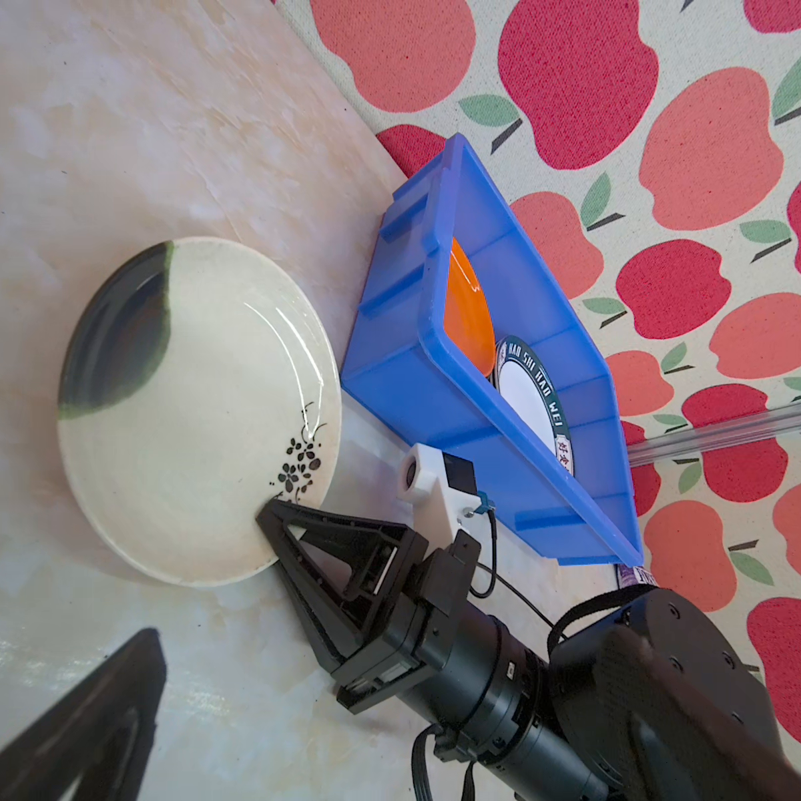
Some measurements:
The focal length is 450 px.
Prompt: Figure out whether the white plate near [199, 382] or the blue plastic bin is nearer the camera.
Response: the white plate

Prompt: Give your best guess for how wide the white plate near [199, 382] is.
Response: 15.1 cm

